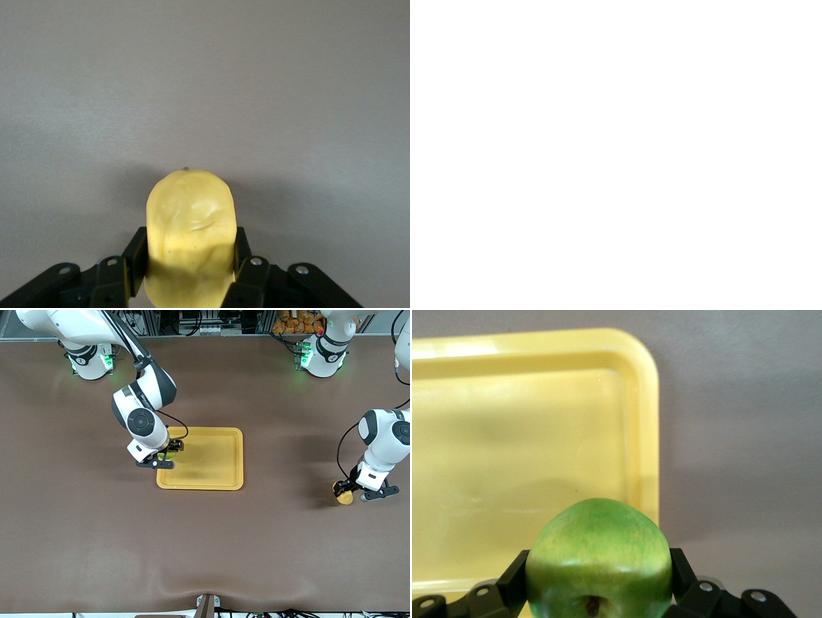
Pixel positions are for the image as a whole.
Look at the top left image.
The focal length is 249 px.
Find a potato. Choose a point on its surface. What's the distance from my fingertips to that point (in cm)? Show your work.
Where the fingertips would meet: pixel (191, 250), depth ≈ 16.4 cm
Potato: pixel (189, 238), depth ≈ 13.2 cm
Ahead = object depth − fingertip depth = 13.2 − 16.4 = -3.2 cm
Right of the fingertips ≈ 0.1 cm
Down from the fingertips ≈ -1.9 cm
Total distance = √(ahead² + right² + down²) = √((-3.2)² + 0.1² + (-1.9)²) = 3.7 cm
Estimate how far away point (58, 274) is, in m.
0.10
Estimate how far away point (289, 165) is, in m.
0.21
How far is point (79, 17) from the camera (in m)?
0.20
